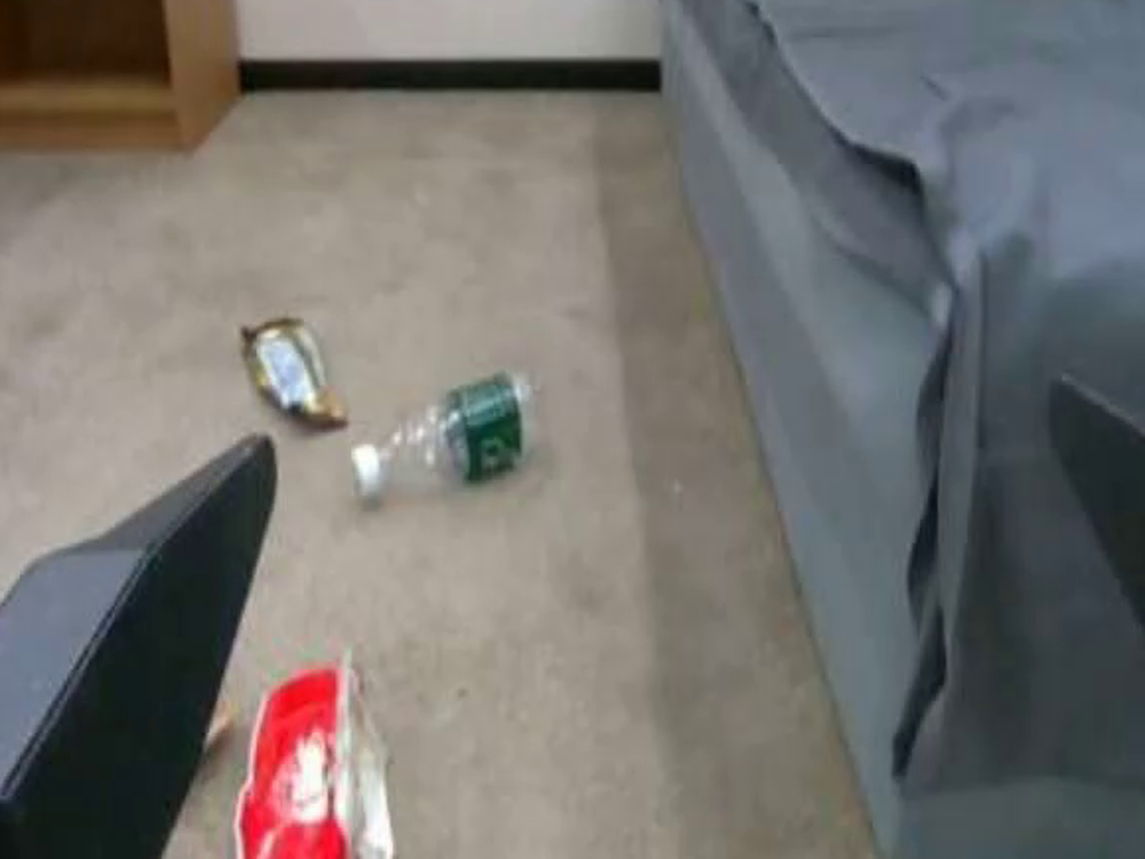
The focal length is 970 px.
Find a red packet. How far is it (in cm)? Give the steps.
Location: (314, 844)
Edges: (235, 822), (393, 847)
Size in pixels = √((393 − 235)² + (847 − 822)²) = 160 px
Real size ≈ 9.3 cm
Distance from the camera = focal length × real size ÷ size in pixels = 970 × 9.3 ÷ 160 = 56.4 cm
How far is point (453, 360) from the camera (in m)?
1.055
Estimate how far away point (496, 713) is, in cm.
66.2
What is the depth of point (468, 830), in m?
0.588
